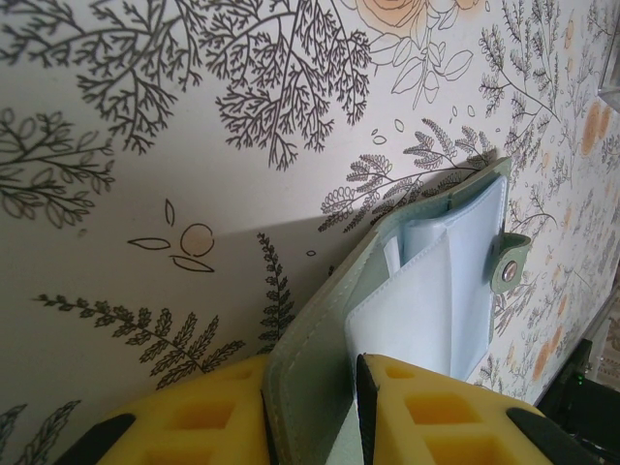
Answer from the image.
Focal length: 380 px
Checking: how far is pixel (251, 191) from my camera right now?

~3.3 in.

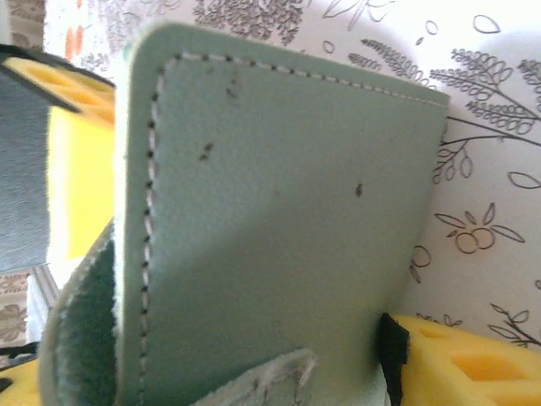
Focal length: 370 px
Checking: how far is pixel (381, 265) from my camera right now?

~3.3 in.

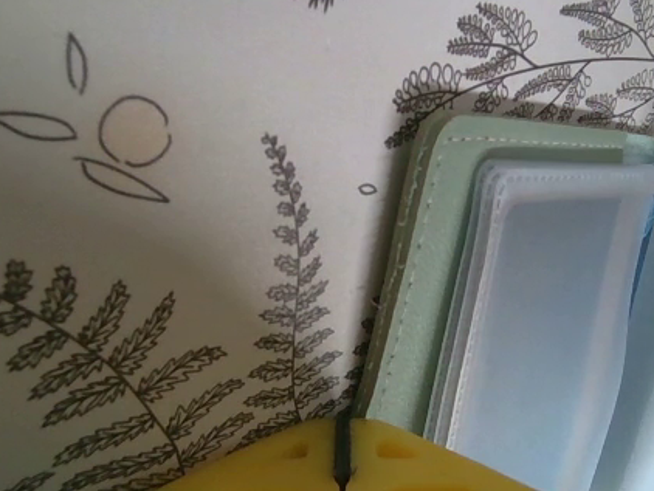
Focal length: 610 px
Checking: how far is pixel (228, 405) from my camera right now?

~3.1 in.

